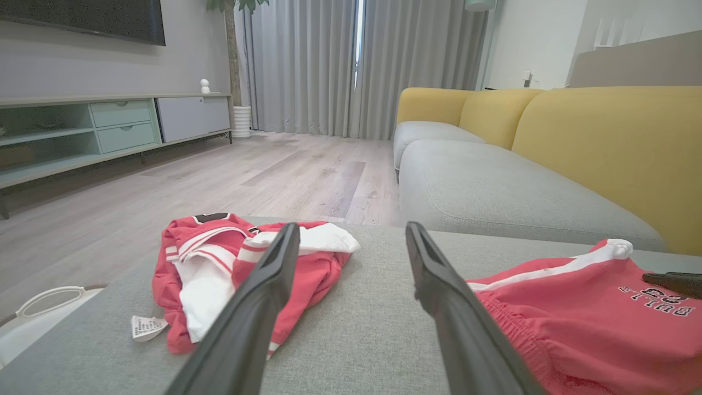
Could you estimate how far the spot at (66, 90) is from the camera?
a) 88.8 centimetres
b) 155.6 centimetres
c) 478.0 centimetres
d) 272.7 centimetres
b
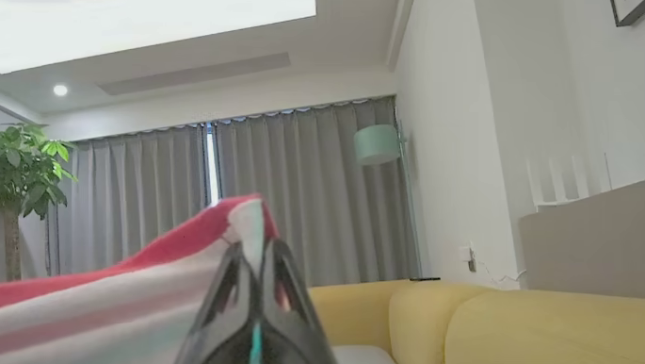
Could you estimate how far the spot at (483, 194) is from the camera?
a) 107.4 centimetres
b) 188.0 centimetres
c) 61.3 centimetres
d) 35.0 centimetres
b
